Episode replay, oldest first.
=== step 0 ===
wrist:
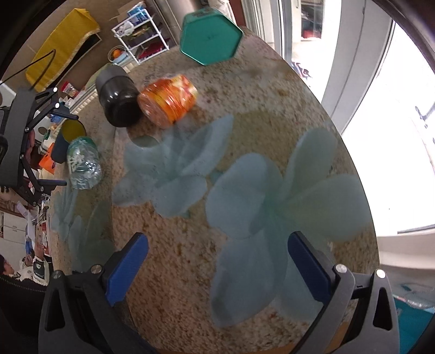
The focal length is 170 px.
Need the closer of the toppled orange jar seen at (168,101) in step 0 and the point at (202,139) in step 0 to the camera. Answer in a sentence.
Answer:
The toppled orange jar seen at (168,101) in step 0 is the nearer one.
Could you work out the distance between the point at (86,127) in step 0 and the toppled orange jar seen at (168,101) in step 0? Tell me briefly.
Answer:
Around 31.7 cm, point to point.
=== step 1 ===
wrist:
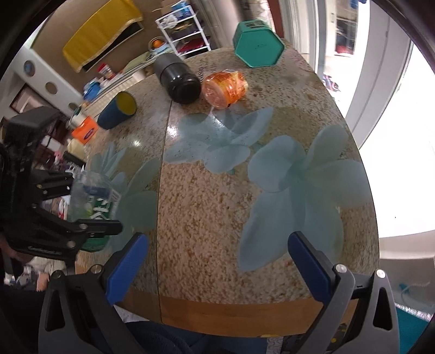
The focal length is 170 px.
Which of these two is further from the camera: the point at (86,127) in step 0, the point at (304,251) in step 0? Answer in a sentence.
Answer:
The point at (86,127) in step 0 is deeper.
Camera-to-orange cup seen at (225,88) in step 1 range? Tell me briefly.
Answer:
Estimated at 22.9 cm.
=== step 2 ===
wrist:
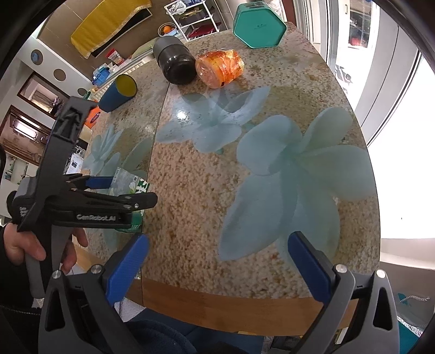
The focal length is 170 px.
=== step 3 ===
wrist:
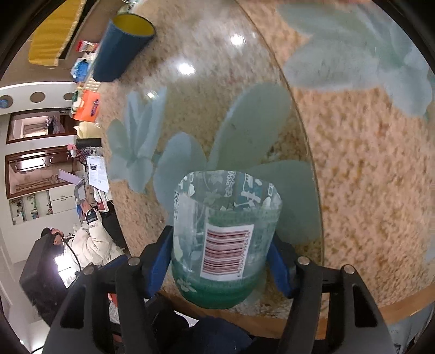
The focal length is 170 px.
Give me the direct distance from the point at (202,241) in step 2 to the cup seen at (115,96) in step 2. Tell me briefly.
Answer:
About 40.3 cm.
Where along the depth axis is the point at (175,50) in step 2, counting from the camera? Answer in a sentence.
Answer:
It's 24.2 cm away.
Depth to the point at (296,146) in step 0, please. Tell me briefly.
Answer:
Looks like 17.0 cm.
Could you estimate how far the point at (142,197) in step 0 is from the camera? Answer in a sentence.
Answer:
The depth is 20.1 cm.
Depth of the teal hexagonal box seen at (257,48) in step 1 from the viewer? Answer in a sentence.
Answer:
It's 25.0 cm away.
